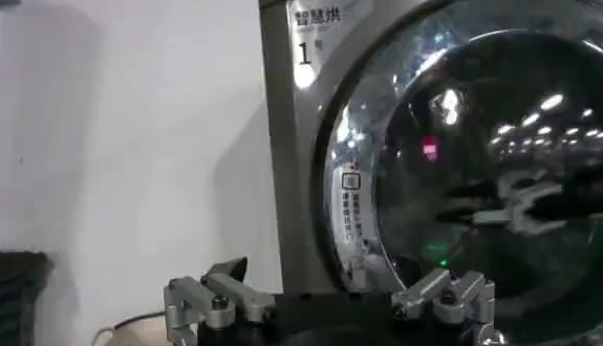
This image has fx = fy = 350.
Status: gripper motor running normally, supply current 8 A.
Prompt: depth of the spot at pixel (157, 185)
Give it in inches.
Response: 52.1 inches

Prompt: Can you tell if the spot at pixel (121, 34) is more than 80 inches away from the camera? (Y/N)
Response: N

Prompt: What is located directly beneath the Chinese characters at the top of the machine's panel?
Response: The numeral 1 is located directly beneath the Chinese characters.

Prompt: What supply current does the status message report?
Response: The status message reports a supply current of 8 A.

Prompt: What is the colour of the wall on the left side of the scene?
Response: The wall on the left side is white.

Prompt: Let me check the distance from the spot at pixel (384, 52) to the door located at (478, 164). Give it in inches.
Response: 8.8 inches

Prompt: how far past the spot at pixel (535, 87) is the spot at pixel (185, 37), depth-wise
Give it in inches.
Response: 32.7 inches

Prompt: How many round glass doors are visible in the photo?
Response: One round glass door is visible.

